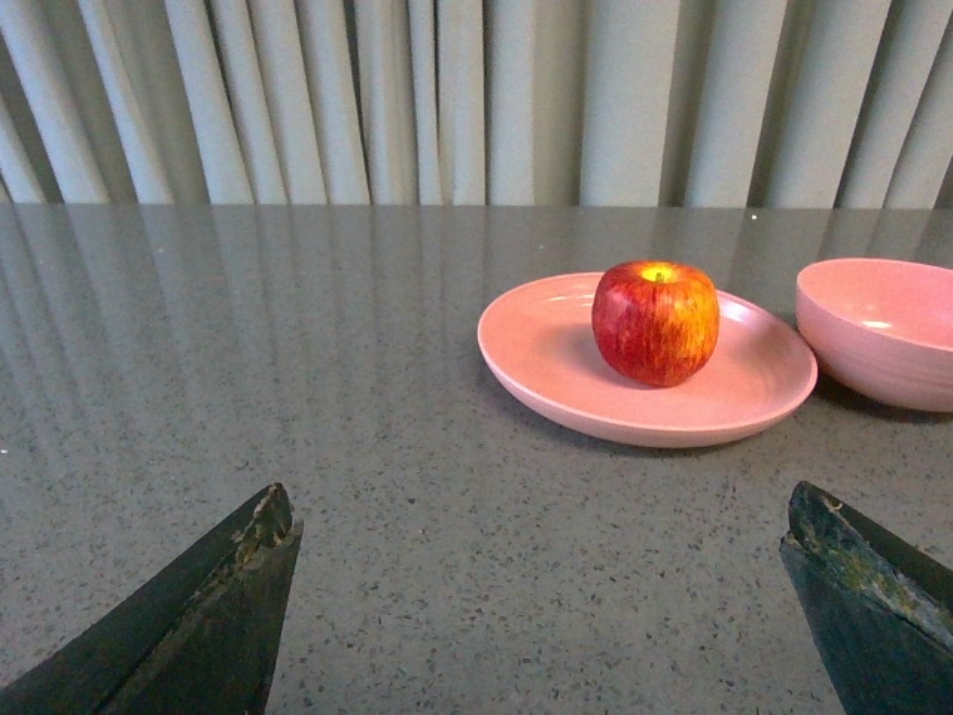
The Euclidean distance from the gripper fingertips to the apple is 23 centimeters.
Right now, the plate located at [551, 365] is 27 centimeters from the gripper tips.
